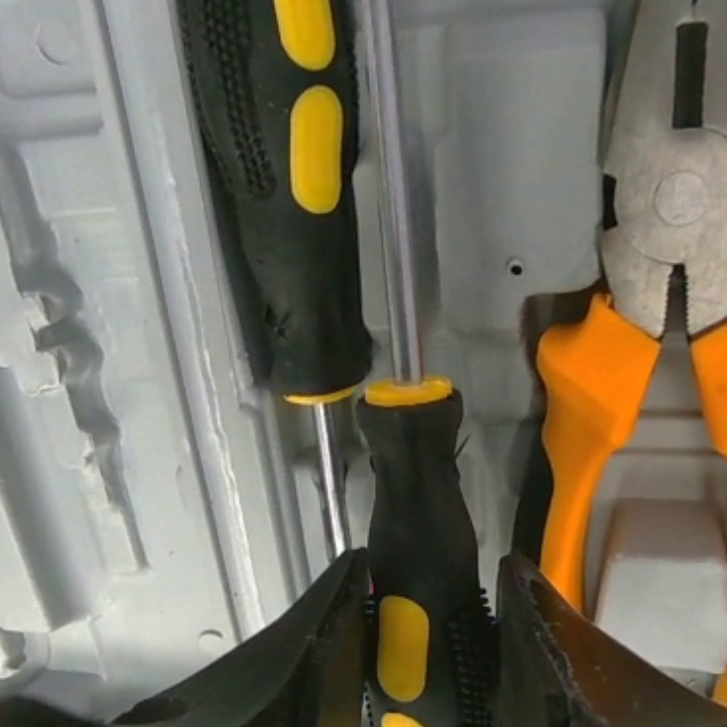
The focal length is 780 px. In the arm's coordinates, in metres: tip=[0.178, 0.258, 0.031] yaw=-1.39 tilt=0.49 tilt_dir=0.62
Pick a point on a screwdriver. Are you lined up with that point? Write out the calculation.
Screwdriver: pixel (433, 676)
Spot straight below the gripper: (434, 569)
Offset right in the image ≈ 0.006 m
Offset up in the image ≈ -0.008 m
Image right, in the arm's axes = (cos(yaw), sin(yaw)) = (cos(-1.39), sin(-1.39)) = (0.180, -0.984)
Image up, in the arm's axes = (-sin(yaw), cos(yaw)) = (0.984, 0.180)
Move = offset right · image right + offset up · image up = 0.006 · (0.180, -0.984) + (-0.008) · (0.984, 0.180) = (-0.007, -0.007) m
Goal = tip + move = (0.178, 0.258) + (-0.007, -0.007) = (0.171, 0.251) m
Length of the move = √((-0.007)² + (-0.007)²) = 0.010 m
Lined up (within 0.02 m)? 0.010 < 0.02, so yes
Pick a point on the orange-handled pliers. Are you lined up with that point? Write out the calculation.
Orange-handled pliers: pixel (688, 147)
Spot straight below the gripper: (434, 569)
Offset right in the image ≈ 0.038 m
Offset up in the image ≈ 0.075 m
Image right, in the arm's axes = (cos(yaw), sin(yaw)) = (cos(-1.39), sin(-1.39)) = (0.180, -0.984)
Image up, in the arm's axes = (-sin(yaw), cos(yaw)) = (0.984, 0.180)
Move = offset right · image right + offset up · image up = 0.038 · (0.180, -0.984) + 0.075 · (0.984, 0.180) = (0.081, -0.024) m
Goal = tip + move = (0.178, 0.258) + (0.081, -0.024) = (0.259, 0.234) m
Length of the move = √(0.081² + (-0.024)²) = 0.084 m
Lined up (within 0.02 m)? 0.084 ≥ 0.02, so no
